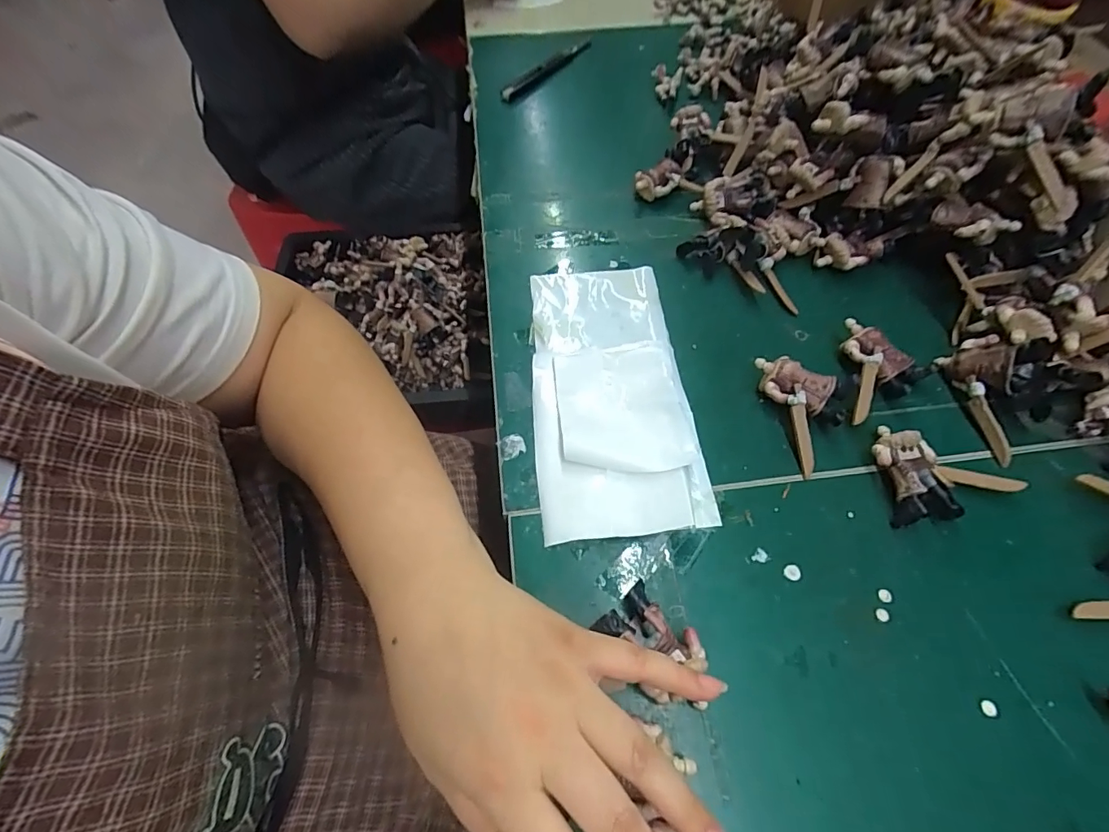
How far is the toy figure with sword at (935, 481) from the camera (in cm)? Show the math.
Endpoints: (886, 484), (1027, 484)
True size ≈ 8.4 cm
Size in the image = 1027 - 886 = 141 px
Focal length ≈ 480 px
Distance = focal length * true size / size in the image = 480 * 8.4 / 141 = 28.6 cm
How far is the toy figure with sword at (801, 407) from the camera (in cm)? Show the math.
Endpoints: (801, 365), (802, 477)
True size ≈ 7.2 cm
Size in the image = sqrt((802 - 801)^2 + (477 - 365)^2) = 112 px
Distance = focal length * true size / size in the image = 480 * 7.2 / 112 = 30.9 cm
